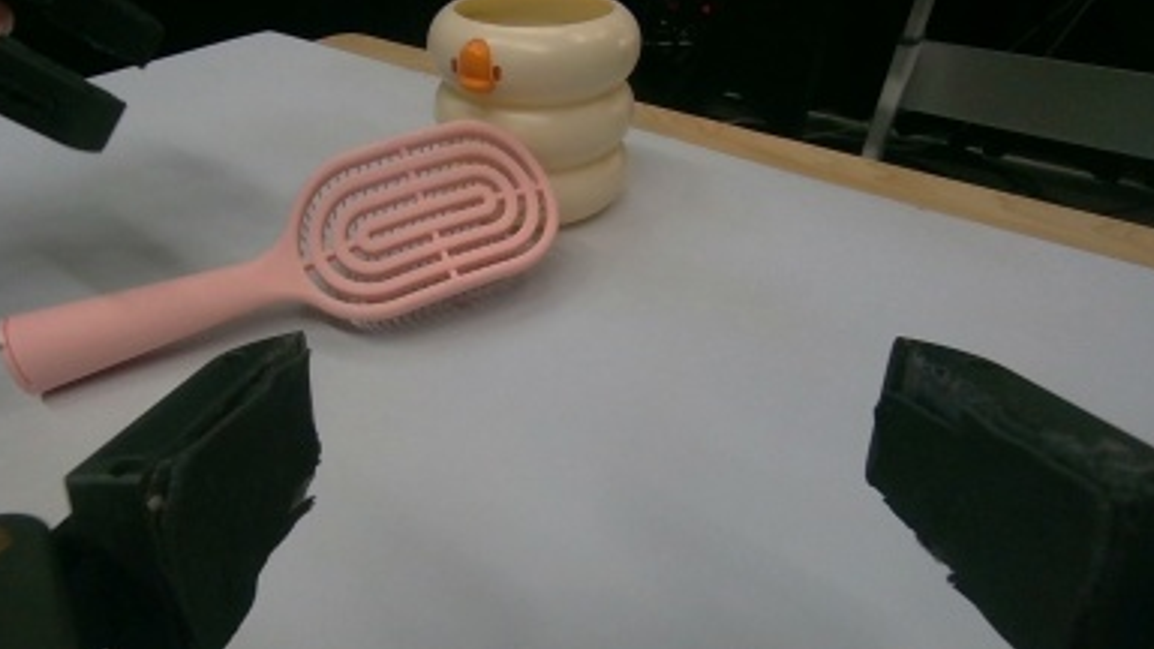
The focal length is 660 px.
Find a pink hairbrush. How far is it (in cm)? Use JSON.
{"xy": [422, 220], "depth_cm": 28.2}
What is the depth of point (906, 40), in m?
1.421
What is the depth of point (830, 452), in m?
0.225
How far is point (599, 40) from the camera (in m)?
0.288
